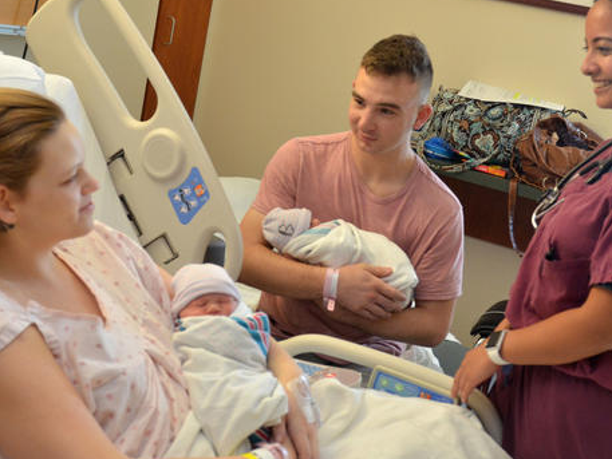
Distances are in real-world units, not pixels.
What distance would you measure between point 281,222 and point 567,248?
0.80 metres

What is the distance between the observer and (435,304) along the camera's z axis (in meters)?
2.18

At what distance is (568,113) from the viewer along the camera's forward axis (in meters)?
3.67

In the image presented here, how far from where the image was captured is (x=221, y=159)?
460 centimetres

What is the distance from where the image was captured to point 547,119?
3.49 m

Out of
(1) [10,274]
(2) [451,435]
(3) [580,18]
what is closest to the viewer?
(1) [10,274]

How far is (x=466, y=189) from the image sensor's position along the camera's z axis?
154 inches

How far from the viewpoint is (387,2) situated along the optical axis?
403cm

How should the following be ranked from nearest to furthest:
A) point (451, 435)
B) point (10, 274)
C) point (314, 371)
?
point (10, 274)
point (451, 435)
point (314, 371)

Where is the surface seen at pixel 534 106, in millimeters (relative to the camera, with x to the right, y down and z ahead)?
(1024, -551, 3574)

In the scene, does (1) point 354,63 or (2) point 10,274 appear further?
(1) point 354,63

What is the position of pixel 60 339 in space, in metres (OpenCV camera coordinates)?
(-0.38, 0.17, 1.25)

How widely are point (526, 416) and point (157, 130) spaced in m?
1.17

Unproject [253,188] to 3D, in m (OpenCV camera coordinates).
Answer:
(-0.25, -0.20, 3.89)

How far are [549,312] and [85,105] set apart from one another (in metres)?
1.33

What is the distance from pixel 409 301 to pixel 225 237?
51 centimetres

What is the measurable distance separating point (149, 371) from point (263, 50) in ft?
10.5

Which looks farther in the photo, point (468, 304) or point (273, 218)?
point (468, 304)

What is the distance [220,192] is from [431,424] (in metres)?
0.85

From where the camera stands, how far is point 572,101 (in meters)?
3.75

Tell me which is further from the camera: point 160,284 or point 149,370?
point 160,284

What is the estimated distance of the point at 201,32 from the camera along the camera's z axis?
440 centimetres

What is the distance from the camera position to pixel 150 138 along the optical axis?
214 centimetres
